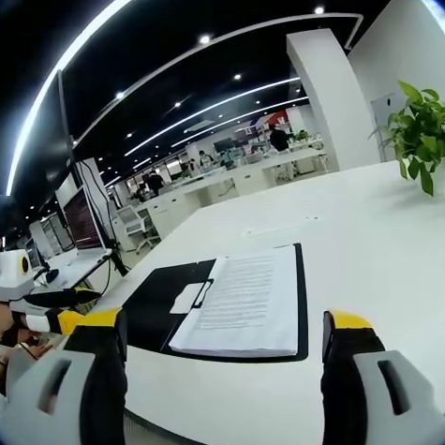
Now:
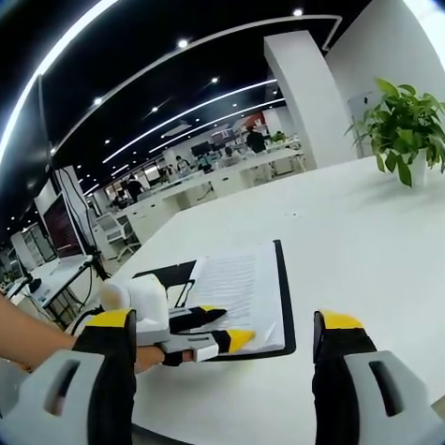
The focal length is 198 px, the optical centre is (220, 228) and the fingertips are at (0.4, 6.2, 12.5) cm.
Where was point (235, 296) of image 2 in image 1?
[253, 297]
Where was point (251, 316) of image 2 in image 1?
[267, 317]
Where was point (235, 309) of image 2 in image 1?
[252, 310]
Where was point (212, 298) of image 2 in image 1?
[229, 298]
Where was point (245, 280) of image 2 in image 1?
[264, 281]
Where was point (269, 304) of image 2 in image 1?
[285, 306]
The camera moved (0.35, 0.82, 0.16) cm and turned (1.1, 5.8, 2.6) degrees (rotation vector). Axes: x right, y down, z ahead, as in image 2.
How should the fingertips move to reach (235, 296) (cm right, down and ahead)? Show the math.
Match in image 1: (253, 297)
Lens distortion: small
With the camera's turn undone = (253, 297) rotated by (-1.1, -5.8, -2.6) degrees = (236, 299)
Disparity in y = 299 - 296 = 3 px, too small to triangulate
Depth ≈ 35.2 cm
Right of the camera ≈ 2.8 cm
Down from the camera ≈ 12.7 cm
Offset = (right, down, depth) - fingertips = (2.8, 12.7, 35.2) - (0.4, 6.2, 12.5) = (2.4, 6.5, 22.7) cm
Would the fingertips close on that exact spot? no
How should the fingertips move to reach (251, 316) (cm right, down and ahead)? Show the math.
Match in image 1: (267, 317)
Lens distortion: too large to triangulate
Depth ≈ 29.0 cm
Right of the camera ≈ 4.9 cm
Down from the camera ≈ 14.0 cm
Offset = (right, down, depth) - fingertips = (4.9, 14.0, 29.0) - (0.4, 6.2, 12.5) = (4.5, 7.8, 16.5) cm
Would the fingertips close on that exact spot? no
